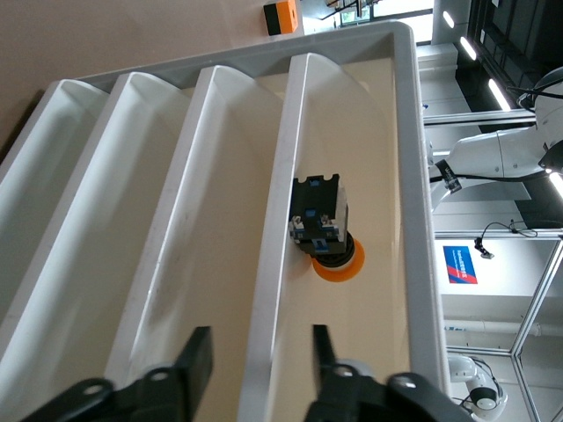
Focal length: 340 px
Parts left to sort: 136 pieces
1. Q: distance between the point at (282, 202) and the button at (323, 233)? Answer in m.
0.027
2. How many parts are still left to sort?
136 pieces
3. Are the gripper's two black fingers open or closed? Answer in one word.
Open
4. how far apart point (246, 311) and point (244, 216)
Answer in m.
0.063
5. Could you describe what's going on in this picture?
A gripper with two black fingers is held over a pale tray split into long compartments, one of which holds a small black part with an orange end. The tray rests on a brown surface, with another orange and black item nearby. Behind it are white robot arms, metal framing, bright ceiling lights and a red and blue sign.
6. Work out which of the point at (282, 202) and point (343, 276) is closer to the camera.
point at (282, 202)
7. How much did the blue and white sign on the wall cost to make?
The photo can't tell me that.
